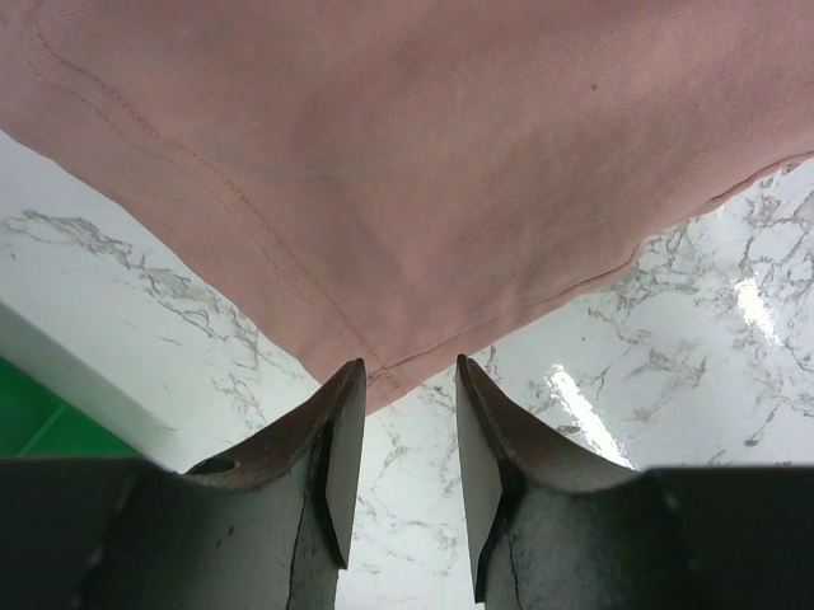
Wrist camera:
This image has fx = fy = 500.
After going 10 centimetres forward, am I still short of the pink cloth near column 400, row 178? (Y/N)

N

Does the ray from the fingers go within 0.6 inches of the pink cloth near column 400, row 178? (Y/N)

N

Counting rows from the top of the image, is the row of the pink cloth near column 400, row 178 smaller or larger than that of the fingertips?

smaller

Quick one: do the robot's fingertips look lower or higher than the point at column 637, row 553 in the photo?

higher

